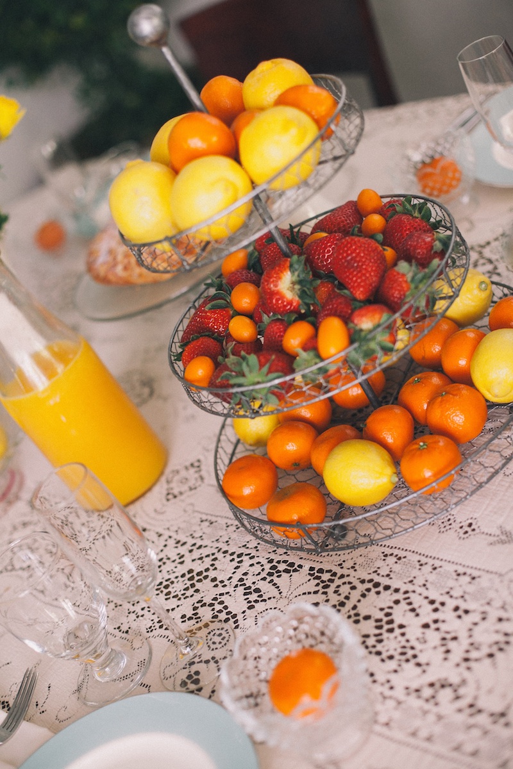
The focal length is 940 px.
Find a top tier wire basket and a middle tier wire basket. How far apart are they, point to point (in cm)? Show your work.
Top tier wire basket: at (261, 195), depth ≈ 75.4 cm
Middle tier wire basket: at (354, 353), depth ≈ 72.4 cm
Difference across the image ≈ 14.7 cm
Depth difference = 75.4 - 72.4 = 3.0 cm
Distance = √(difference across the image² + depth difference²) = √(14.7² + 3.0²) = 15.0 cm
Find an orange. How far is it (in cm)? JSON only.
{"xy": [302, 681], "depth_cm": 65.0}
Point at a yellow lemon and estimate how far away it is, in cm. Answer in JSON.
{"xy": [280, 146], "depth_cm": 68.8}
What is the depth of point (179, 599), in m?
0.852
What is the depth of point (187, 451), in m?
1.023
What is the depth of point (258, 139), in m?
0.693
